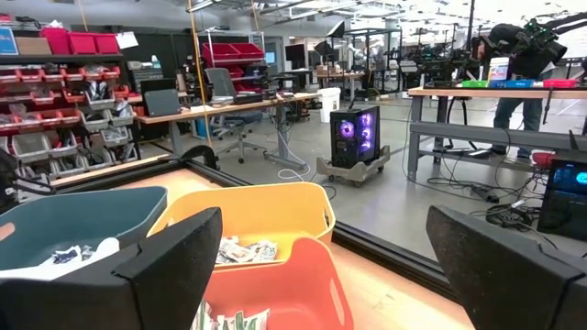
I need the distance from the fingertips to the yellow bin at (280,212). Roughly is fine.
around 340mm
